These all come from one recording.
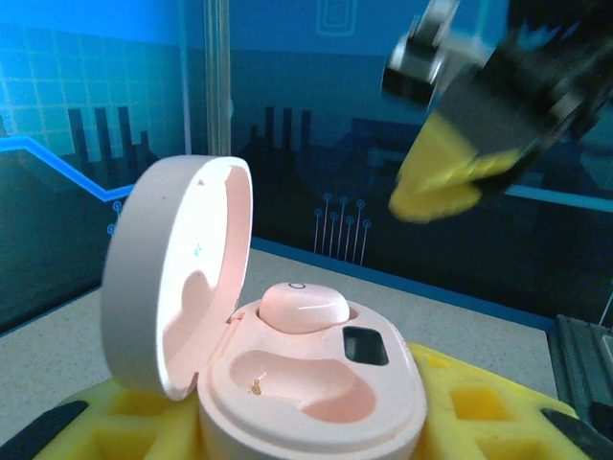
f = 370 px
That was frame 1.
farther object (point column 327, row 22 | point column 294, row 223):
Point column 294, row 223
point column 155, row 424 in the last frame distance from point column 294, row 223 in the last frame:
782 mm
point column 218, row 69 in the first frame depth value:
777 mm
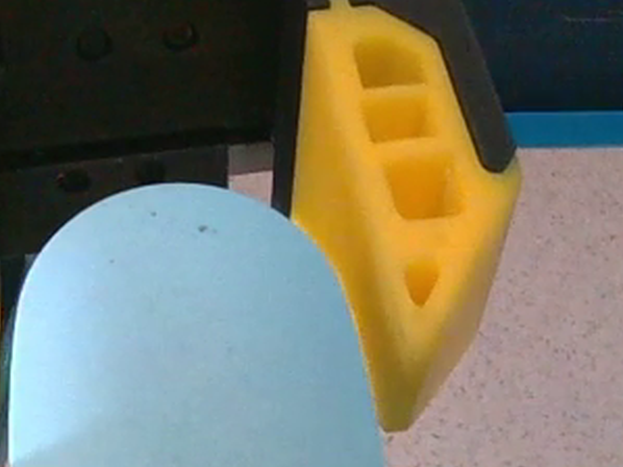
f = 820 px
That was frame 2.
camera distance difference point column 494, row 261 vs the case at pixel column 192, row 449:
39 mm
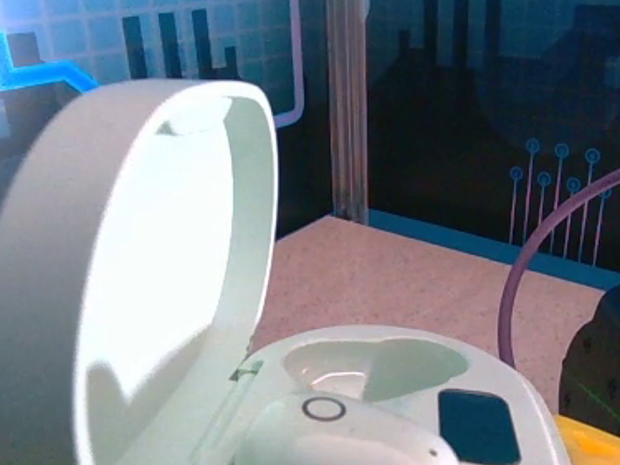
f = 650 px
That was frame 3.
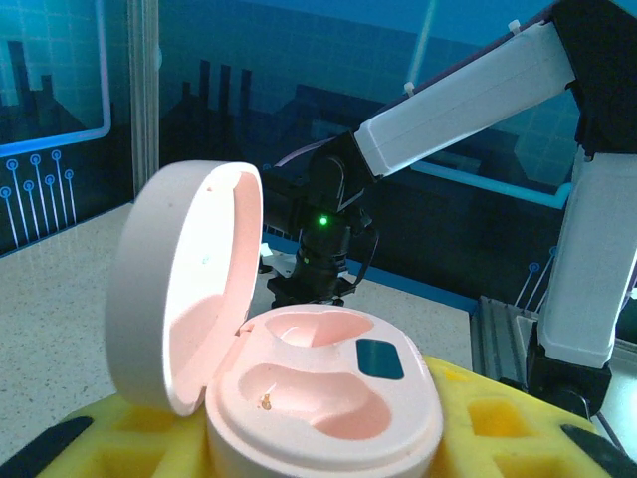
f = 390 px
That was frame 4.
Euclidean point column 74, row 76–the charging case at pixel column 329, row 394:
746 mm
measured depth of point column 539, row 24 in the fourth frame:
285 mm
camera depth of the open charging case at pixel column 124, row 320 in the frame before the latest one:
70 mm
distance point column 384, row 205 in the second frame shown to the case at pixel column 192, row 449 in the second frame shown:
48 mm
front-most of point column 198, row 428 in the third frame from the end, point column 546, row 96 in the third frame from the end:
Point column 198, row 428 in the third frame from the end
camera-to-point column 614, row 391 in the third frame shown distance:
217 mm
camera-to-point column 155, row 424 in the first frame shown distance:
62 mm
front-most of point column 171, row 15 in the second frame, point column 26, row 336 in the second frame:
Point column 26, row 336 in the second frame
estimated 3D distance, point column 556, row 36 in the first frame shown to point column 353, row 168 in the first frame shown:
491 mm
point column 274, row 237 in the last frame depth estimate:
800 mm
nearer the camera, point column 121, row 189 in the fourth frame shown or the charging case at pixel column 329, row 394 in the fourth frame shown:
The charging case at pixel column 329, row 394 in the fourth frame shown
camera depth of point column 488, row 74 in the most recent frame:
310 mm
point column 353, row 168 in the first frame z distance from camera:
738 mm
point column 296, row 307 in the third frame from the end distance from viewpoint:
96 mm
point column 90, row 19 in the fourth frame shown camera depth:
624 mm
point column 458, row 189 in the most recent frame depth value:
657 mm
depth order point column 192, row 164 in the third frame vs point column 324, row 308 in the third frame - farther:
Point column 324, row 308 in the third frame
